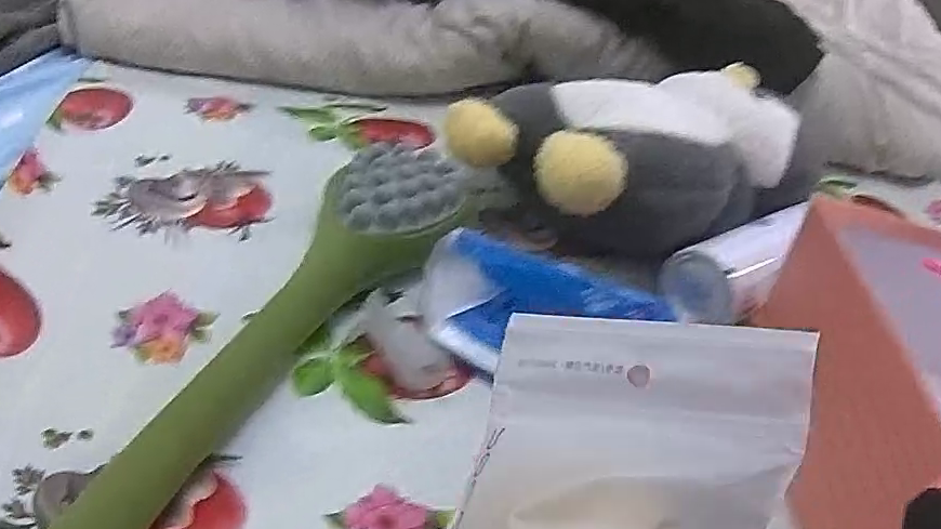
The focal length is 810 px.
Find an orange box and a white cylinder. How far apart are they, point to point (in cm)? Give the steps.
Orange box: pixel (859, 397), depth ≈ 39.6 cm
White cylinder: pixel (729, 256), depth ≈ 51.8 cm
Gap across the image ≈ 10.0 cm
Depth gap = 51.8 − 39.6 = 12.2 cm
Total distance = √(gap across the image² + depth gap²) = √(10.0² + 12.2²) = 15.8 cm
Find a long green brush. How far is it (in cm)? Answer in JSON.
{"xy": [199, 440], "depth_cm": 34.4}
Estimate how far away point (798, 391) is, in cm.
16.3
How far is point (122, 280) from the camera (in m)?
0.423
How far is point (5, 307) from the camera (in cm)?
36.2
